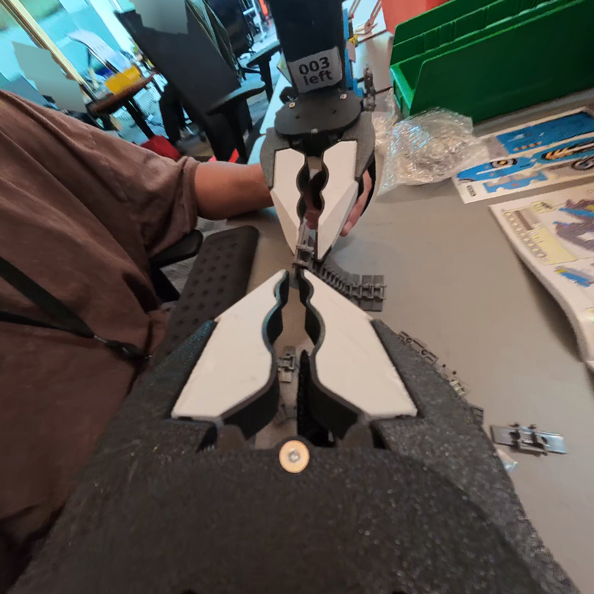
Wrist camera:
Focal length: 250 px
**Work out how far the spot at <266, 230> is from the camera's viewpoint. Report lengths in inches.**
I'd say 16 in.

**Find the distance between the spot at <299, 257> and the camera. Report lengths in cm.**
Looks like 16 cm.

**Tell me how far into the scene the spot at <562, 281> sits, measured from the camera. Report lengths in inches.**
I'd estimate 8 in.

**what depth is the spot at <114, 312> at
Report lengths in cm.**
The depth is 34 cm.

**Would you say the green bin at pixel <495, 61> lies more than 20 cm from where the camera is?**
Yes.

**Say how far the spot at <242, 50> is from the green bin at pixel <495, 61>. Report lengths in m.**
The distance is about 4.18 m.

